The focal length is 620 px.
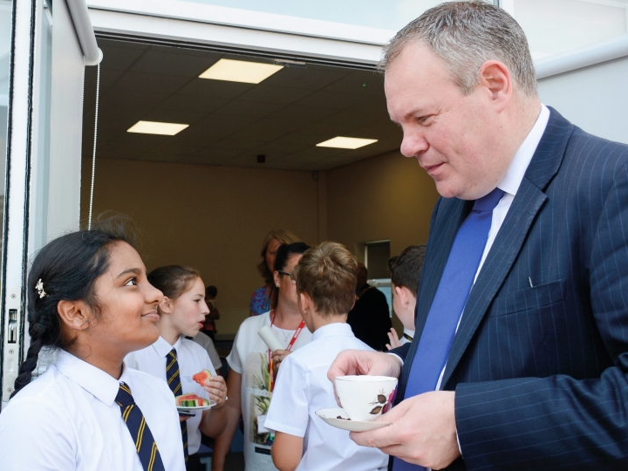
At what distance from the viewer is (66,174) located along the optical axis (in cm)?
203

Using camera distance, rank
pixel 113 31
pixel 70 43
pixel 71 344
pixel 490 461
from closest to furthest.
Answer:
pixel 490 461
pixel 71 344
pixel 70 43
pixel 113 31

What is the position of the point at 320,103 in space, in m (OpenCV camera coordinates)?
(0.08, -1.60, 7.47)

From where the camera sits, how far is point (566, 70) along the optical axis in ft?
7.90

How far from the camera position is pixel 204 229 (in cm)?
1130

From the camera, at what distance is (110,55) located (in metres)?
5.72

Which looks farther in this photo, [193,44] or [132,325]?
[193,44]

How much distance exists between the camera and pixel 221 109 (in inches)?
307

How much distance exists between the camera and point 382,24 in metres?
2.91

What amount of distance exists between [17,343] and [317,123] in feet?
23.8

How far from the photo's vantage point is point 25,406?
1.33m

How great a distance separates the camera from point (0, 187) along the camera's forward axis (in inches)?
78.4

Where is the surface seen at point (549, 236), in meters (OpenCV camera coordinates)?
(0.37, 0.00, 0.97)

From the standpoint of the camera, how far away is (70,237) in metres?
1.65

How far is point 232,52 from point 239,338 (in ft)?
4.52

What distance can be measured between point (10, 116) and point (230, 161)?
9703mm

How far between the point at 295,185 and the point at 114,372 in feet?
34.1

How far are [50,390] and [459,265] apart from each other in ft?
3.09

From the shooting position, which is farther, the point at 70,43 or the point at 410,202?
the point at 410,202

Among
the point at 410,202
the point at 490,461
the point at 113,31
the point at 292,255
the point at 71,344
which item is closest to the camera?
the point at 490,461

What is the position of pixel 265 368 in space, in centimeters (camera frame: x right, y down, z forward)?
(-23, 62, 289)

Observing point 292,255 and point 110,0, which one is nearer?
point 110,0

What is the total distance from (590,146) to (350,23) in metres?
2.00
